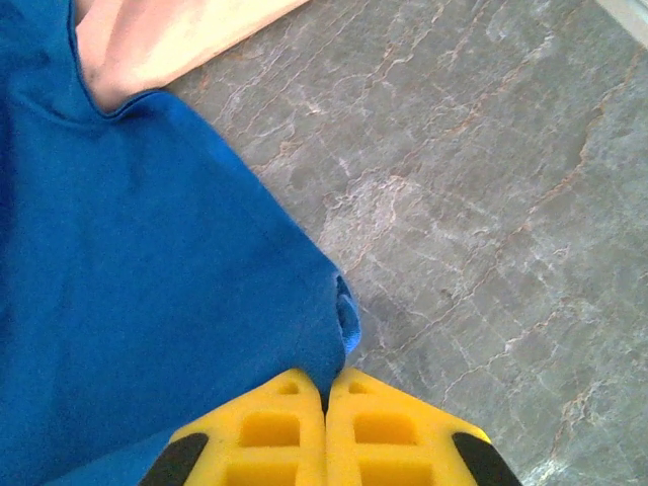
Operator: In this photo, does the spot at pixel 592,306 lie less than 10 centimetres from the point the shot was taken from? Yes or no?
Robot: no
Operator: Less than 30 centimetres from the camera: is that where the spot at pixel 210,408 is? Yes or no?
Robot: yes
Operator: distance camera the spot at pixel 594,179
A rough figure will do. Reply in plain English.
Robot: The camera is separated from the spot at pixel 594,179 by 21 centimetres.
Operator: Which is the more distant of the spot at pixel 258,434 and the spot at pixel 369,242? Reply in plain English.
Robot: Of the spot at pixel 258,434 and the spot at pixel 369,242, the one with the larger depth is the spot at pixel 369,242.
